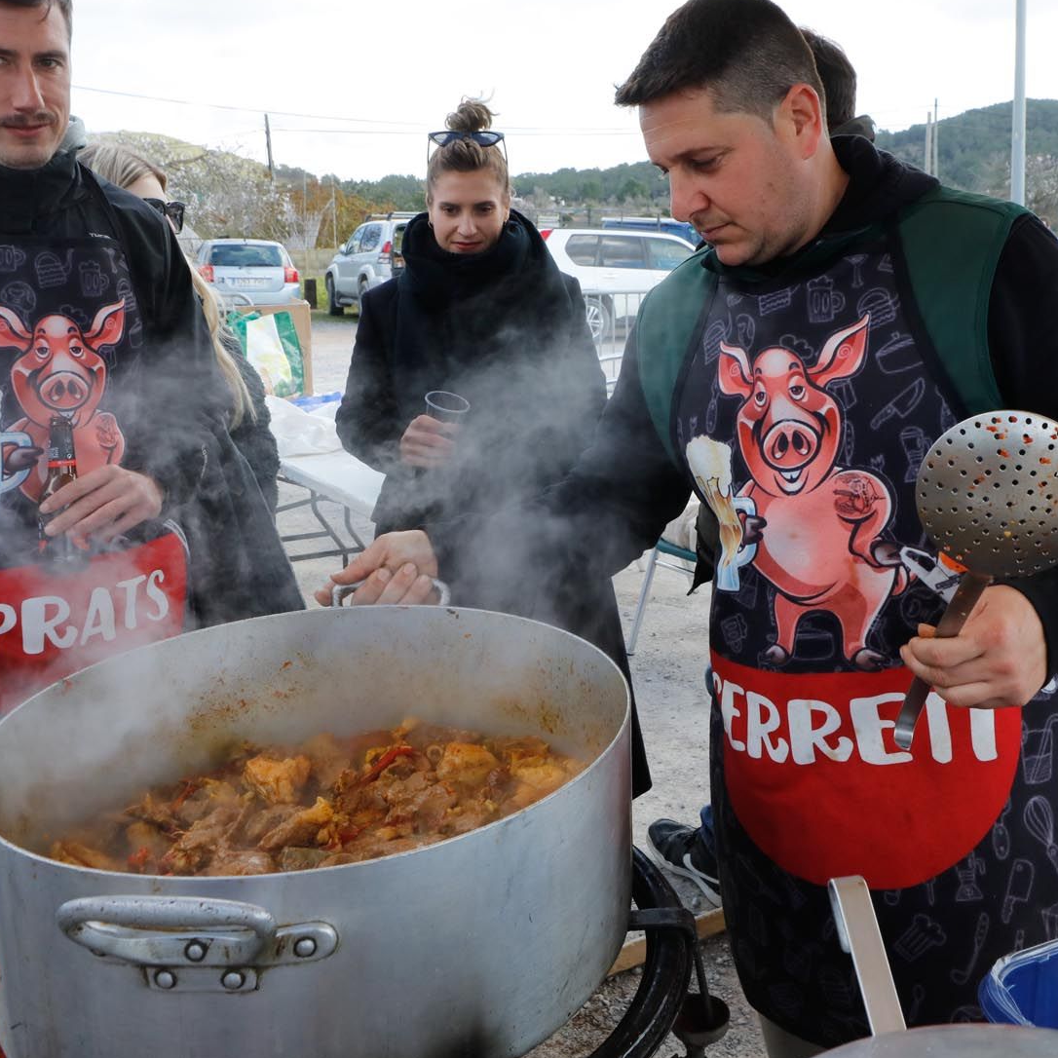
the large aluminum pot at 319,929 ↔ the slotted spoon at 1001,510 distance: 569 millimeters
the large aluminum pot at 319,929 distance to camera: 816 millimeters
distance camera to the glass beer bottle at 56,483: 1435 millimeters
